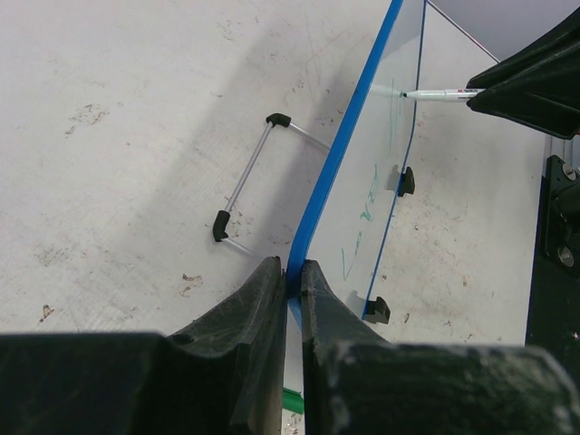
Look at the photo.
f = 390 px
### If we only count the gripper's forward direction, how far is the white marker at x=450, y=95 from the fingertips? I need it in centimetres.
18.9 centimetres

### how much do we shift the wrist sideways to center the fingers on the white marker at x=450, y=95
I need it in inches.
4.6 inches right

